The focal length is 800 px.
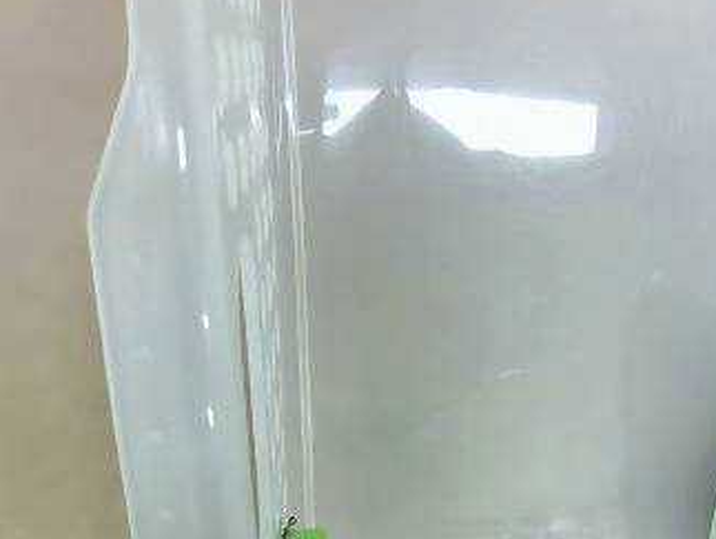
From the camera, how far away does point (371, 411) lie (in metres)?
0.18

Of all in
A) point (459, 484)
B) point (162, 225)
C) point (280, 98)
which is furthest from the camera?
point (459, 484)

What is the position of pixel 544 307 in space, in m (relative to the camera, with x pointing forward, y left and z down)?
(0.171, -0.040, 0.008)

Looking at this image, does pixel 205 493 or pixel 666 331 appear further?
pixel 666 331

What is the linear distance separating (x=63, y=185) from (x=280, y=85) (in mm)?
51

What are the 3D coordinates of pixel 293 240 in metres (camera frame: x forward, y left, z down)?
(0.166, 0.013, -0.006)

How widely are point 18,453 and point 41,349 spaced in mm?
30

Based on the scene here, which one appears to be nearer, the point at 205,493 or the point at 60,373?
the point at 205,493

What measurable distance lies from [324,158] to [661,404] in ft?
0.32

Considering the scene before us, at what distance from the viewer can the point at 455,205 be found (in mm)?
165

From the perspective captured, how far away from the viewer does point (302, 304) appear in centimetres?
17.1

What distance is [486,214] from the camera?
16.5 centimetres

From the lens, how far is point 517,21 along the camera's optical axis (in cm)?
15.7

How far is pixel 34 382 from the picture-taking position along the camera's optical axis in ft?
0.57

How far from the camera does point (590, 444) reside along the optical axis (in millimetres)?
181

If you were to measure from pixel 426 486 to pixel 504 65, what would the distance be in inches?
3.77

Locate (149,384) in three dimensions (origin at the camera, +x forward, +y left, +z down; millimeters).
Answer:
(80, 21, 12)

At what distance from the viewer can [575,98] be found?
16.1 centimetres

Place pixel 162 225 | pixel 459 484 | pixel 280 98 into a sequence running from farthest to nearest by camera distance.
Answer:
pixel 459 484
pixel 280 98
pixel 162 225

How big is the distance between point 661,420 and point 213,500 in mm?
131

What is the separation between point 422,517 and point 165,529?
0.11 m

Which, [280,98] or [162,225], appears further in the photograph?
[280,98]

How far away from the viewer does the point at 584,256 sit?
0.550ft
